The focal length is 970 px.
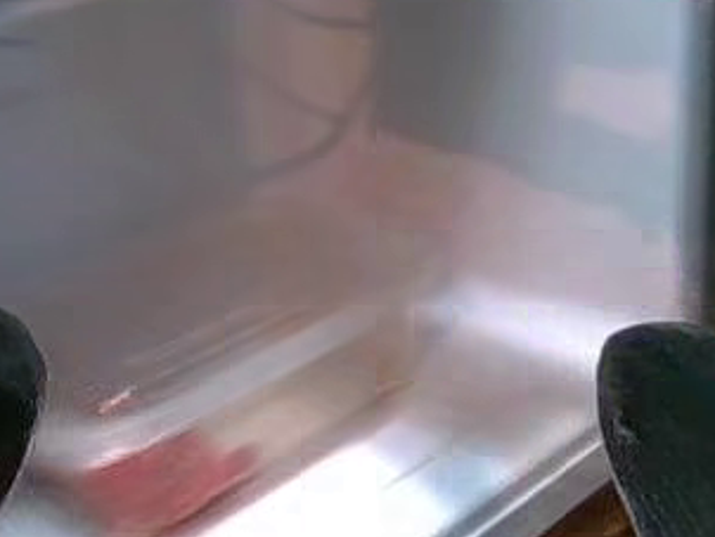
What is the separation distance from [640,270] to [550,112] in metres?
0.075

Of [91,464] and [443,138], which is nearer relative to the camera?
[91,464]

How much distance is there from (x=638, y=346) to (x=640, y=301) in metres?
0.333

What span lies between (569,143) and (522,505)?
0.151 m

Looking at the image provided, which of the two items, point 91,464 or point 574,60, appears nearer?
point 91,464

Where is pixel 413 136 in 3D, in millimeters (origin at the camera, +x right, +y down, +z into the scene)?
(26, -65, 479)

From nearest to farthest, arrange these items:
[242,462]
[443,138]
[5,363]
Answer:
[5,363] < [242,462] < [443,138]

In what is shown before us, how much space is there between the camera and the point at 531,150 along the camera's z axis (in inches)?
16.98

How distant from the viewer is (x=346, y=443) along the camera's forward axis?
388 millimetres

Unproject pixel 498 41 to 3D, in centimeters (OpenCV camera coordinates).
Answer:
(5.9, -9.7, 42.3)

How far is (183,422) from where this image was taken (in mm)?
313

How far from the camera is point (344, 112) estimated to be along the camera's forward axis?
1.623 ft

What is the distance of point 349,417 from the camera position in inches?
15.39

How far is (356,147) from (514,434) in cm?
18.2

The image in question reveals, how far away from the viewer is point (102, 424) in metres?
0.304

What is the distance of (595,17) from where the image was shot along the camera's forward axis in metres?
0.388

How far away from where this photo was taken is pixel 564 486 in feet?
1.256

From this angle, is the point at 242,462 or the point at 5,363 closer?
the point at 5,363

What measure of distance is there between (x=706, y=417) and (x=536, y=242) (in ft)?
1.206

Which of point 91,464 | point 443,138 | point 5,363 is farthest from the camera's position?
point 443,138

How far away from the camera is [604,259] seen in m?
0.426

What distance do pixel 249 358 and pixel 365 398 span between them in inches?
2.90

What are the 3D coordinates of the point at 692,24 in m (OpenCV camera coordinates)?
(0.119, -0.088, 0.364)
